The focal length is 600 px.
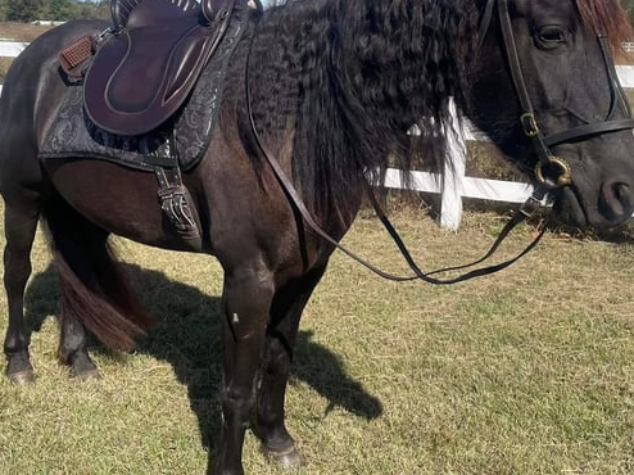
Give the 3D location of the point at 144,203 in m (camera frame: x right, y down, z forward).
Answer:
(-0.73, -0.14, 2.50)

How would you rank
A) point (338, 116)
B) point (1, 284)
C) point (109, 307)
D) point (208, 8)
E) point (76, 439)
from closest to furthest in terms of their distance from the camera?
point (338, 116), point (208, 8), point (76, 439), point (109, 307), point (1, 284)

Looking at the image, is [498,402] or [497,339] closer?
[498,402]

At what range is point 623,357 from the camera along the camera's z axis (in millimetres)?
3699

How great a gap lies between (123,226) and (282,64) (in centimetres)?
111

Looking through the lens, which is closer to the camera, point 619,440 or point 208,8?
point 208,8

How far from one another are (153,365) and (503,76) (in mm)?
2729

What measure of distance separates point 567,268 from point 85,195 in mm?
3949

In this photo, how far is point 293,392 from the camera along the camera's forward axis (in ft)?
11.0

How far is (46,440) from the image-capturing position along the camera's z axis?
9.40 ft

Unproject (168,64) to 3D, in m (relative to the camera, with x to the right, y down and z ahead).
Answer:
(-0.59, -0.68, 2.31)

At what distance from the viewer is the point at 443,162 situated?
79.0 inches

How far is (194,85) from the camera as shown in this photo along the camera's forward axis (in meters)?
2.23

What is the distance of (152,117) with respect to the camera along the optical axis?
2240 millimetres

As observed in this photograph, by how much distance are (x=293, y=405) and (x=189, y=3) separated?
7.36 feet

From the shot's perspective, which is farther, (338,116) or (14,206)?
(14,206)

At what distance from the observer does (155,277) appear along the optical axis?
4.91 metres

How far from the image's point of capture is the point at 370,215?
8.57 feet

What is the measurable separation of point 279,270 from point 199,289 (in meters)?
2.66

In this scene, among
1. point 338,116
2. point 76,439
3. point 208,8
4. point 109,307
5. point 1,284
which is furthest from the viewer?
point 1,284

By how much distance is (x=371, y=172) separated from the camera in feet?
6.75

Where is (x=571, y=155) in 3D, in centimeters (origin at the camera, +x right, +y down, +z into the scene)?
(71, -23, 167)

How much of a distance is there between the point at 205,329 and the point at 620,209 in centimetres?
301
